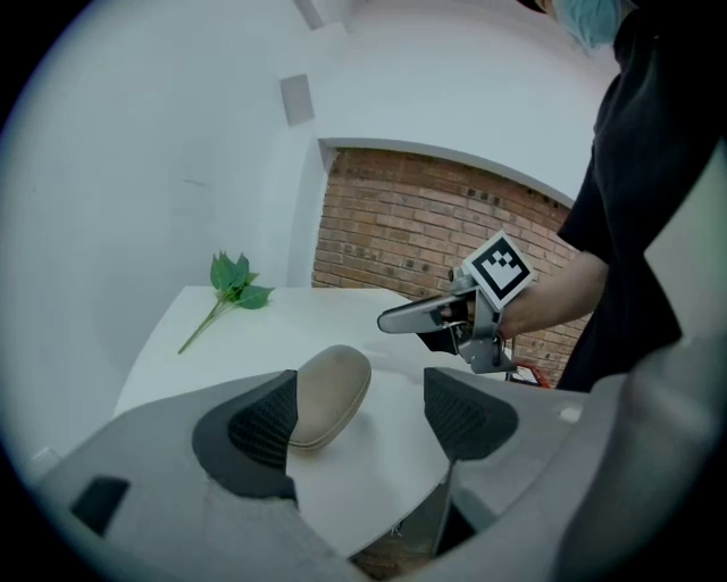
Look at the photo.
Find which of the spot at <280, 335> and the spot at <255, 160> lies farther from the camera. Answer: the spot at <255, 160>
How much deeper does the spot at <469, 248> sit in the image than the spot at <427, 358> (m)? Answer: ~0.398 m
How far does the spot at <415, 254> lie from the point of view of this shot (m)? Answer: ~0.795 m
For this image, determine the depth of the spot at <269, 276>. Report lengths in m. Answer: ~0.755 m
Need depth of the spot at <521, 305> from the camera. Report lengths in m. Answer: ~0.156 m
